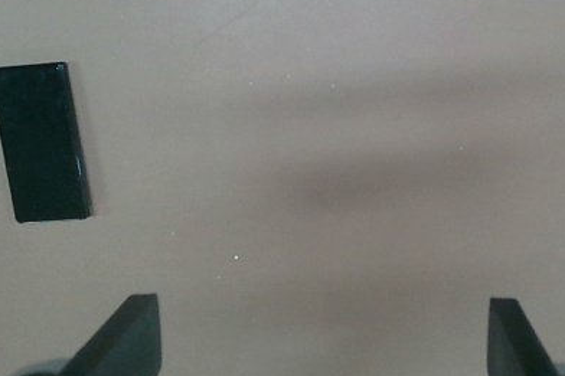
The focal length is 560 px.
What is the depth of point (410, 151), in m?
0.560
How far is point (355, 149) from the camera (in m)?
0.557
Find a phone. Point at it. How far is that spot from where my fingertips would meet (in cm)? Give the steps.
Where the fingertips would meet: at (330, 310), depth ≈ 16.4 cm
Phone: at (32, 94), depth ≈ 53.2 cm
Forward = object depth − fingertip depth = 53.2 − 16.4 = 36.8 cm
Right of the fingertips ≈ -31.0 cm
Down from the fingertips ≈ -7.2 cm
Straight-line distance = √(forward² + right² + down²) = √(36.8² + (-31.0)² + (-7.2)²) = 48.7 cm
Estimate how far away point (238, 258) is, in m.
0.575
